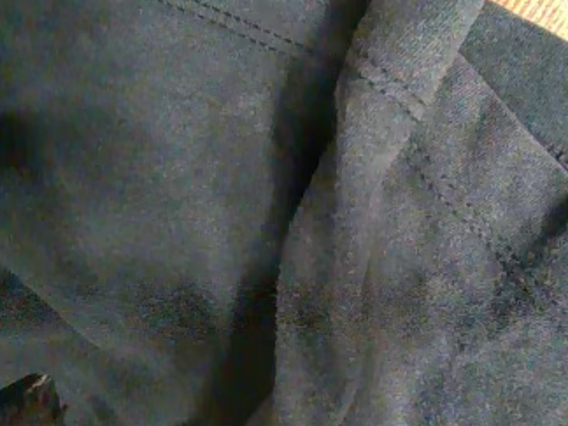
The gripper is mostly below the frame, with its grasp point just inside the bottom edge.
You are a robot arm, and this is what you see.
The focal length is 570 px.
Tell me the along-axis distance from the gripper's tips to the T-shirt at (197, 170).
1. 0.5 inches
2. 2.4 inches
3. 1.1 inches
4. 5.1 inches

2

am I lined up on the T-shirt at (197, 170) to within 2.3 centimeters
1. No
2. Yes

1

